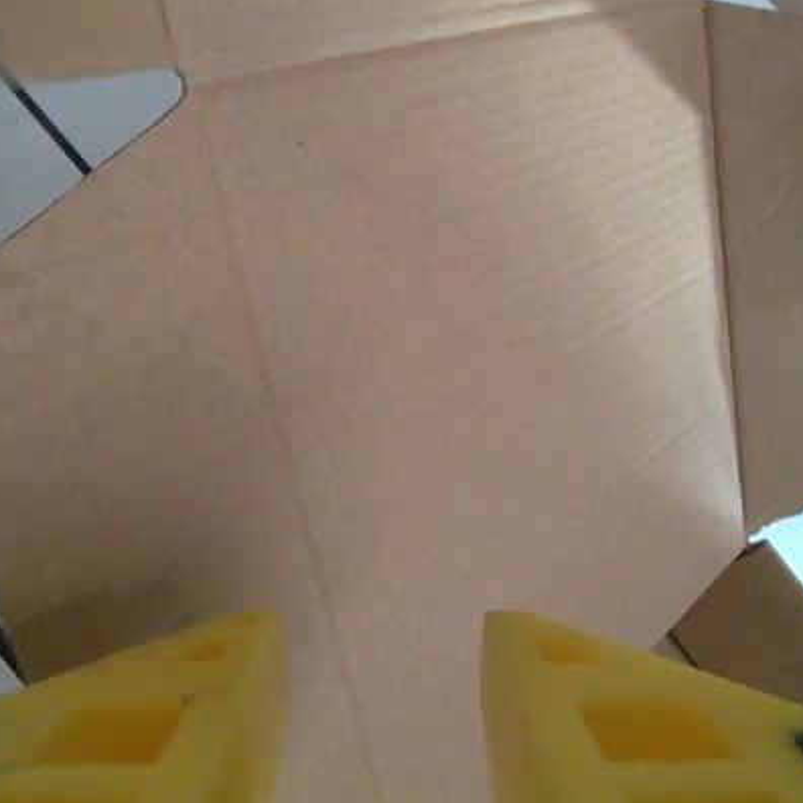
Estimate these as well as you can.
Q1. From the middle of the image, which direction, left or right, should a sideways sweep go so that it meets the cardboard located at (753,631) on its way to the border?
A1. right

Q2. Tapping the cardboard located at (753,631) on its left edge sends it which way, toward the centre or away from the centre of the image?
A2. away from the centre

